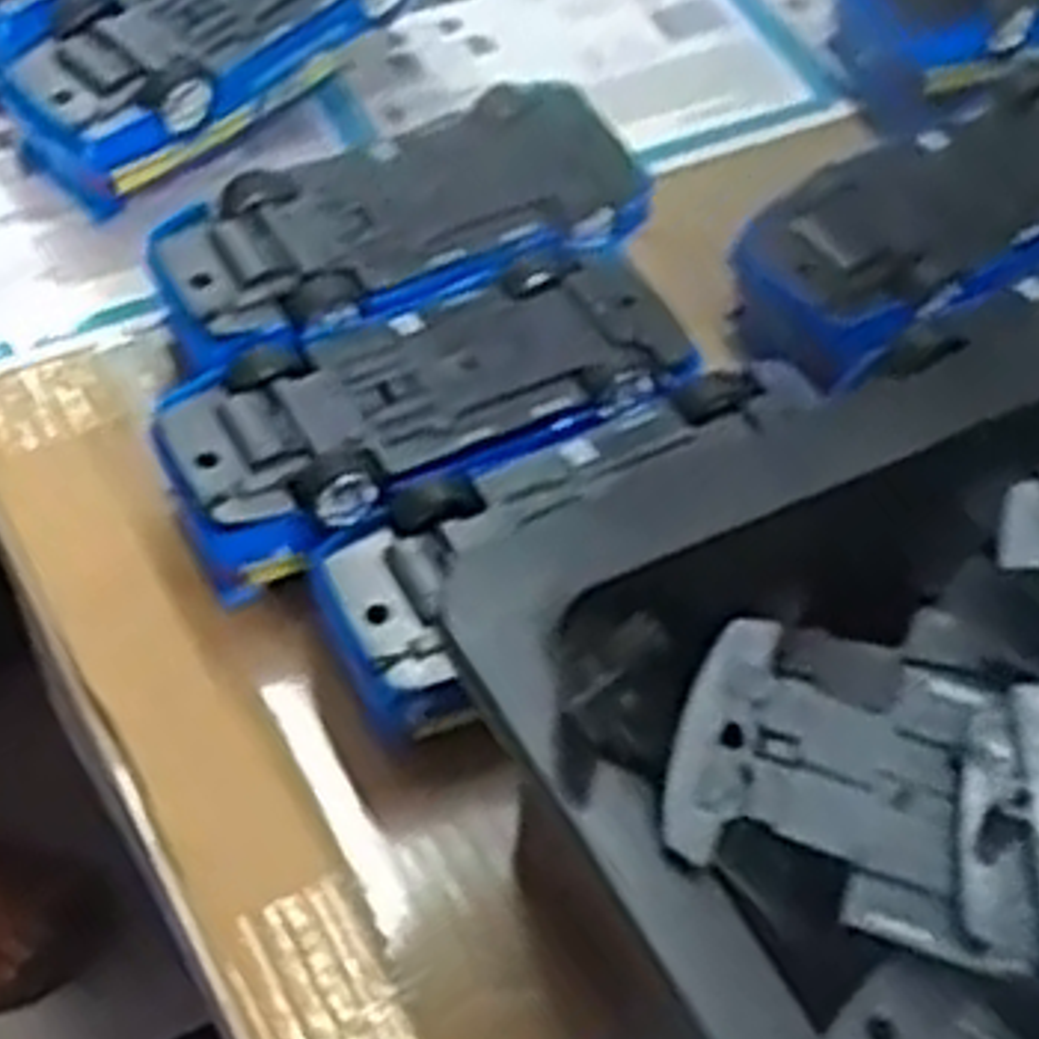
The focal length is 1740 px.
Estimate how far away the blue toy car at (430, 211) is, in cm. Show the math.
Edge pixels: (160, 300), (624, 145)
True span ≈ 12.9 cm
Apparent span = √((624 − 160)² + (300 − 145)²) = 489 px
Distance = focal length × true span ÷ apparent span = 1740 × 12.9 ÷ 489 = 45.9 cm
